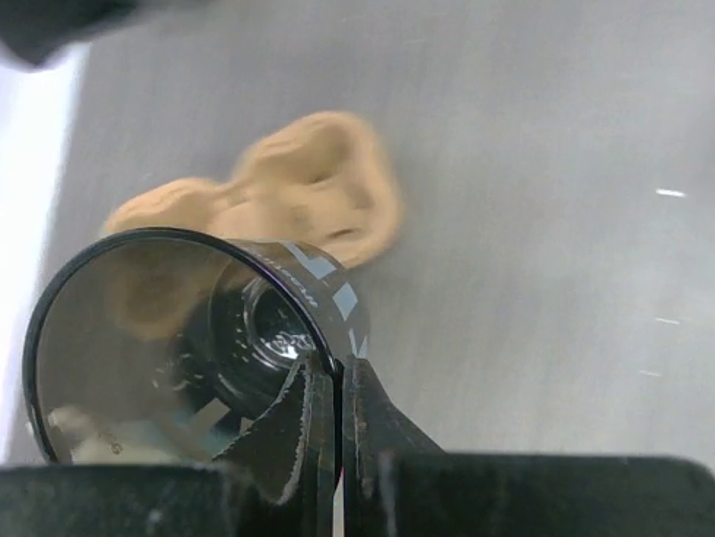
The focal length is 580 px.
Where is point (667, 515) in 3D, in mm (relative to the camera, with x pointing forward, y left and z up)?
(32, -17, -14)

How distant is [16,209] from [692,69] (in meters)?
0.572

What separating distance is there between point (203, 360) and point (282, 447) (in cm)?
12.7

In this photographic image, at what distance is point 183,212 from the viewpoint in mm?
425

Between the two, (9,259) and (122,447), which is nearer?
(122,447)

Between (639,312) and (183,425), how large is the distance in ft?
0.979

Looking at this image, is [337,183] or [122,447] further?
[337,183]

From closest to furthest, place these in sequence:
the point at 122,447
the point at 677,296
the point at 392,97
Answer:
the point at 122,447, the point at 677,296, the point at 392,97

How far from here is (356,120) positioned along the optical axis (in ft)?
1.235

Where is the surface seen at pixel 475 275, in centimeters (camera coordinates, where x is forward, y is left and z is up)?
(40.3, -8.3, -0.5)

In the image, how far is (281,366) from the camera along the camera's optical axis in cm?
21.3

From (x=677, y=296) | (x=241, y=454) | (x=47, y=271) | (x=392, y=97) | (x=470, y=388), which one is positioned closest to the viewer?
(x=241, y=454)

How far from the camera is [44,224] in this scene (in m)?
0.547

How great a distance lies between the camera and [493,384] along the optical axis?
39.5 cm

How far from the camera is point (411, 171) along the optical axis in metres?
0.424

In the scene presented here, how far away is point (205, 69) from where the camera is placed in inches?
19.33

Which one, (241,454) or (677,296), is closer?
(241,454)

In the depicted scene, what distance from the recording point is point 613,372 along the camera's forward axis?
1.212ft

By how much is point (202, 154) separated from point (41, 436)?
1.212ft

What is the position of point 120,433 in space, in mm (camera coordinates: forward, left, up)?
(171, 72, -50)

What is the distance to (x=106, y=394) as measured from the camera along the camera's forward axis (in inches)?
6.72

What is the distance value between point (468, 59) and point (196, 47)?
235mm

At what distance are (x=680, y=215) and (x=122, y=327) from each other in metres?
0.336
